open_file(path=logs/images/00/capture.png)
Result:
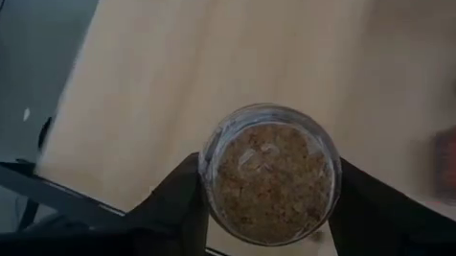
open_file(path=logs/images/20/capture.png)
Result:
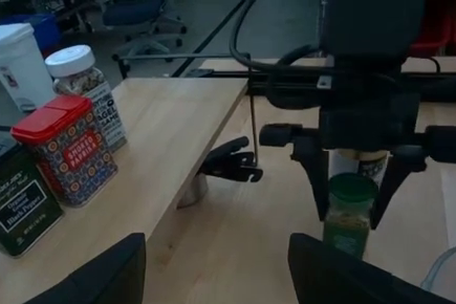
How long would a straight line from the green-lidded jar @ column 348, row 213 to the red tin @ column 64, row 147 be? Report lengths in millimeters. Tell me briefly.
Somewhere around 273 millimeters.
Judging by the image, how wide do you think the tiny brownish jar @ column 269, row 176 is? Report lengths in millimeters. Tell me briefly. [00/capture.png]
Best guess: 35 millimeters.
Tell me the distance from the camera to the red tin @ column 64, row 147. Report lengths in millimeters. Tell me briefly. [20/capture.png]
Somewhere near 288 millimeters.
